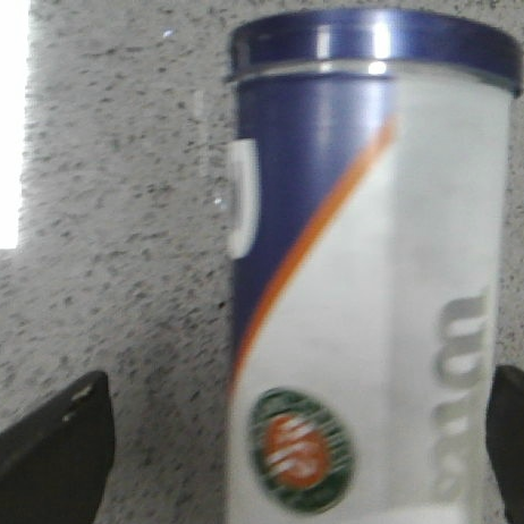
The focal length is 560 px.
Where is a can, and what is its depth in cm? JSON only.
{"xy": [369, 148], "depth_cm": 9.0}
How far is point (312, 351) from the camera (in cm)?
9.9
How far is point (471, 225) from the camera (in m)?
0.10
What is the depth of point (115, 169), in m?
0.17
